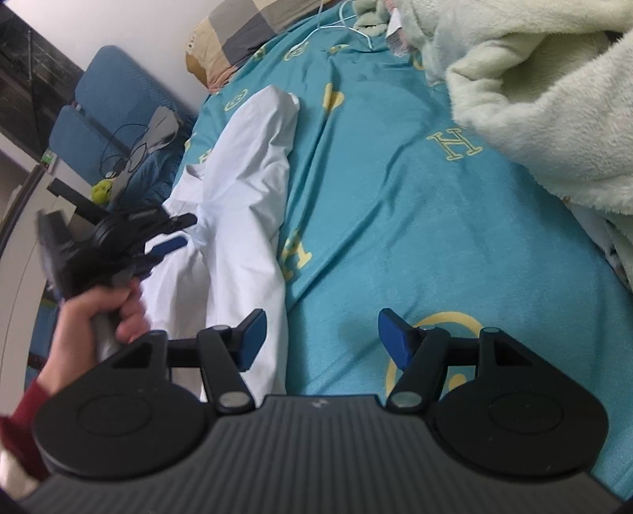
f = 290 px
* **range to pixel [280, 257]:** 27.7 cm
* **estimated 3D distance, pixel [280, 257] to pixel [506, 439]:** 25.2 cm
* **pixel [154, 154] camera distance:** 88.6 cm
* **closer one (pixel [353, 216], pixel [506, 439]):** pixel [506, 439]
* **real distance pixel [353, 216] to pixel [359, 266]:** 5.1 cm
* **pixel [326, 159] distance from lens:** 32.4 cm
